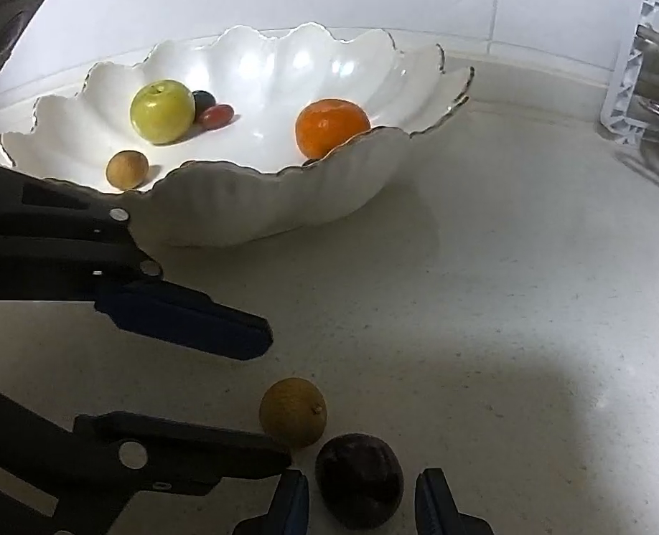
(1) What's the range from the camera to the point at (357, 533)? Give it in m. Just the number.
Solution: 0.114
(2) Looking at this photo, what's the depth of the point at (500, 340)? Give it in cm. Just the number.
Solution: 17.2
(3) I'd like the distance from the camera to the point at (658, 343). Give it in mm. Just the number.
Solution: 170
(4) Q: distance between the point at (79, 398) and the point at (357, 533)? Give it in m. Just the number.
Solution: 0.121
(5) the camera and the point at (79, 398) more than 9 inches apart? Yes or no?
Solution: no
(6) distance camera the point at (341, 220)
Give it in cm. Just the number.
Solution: 23.5
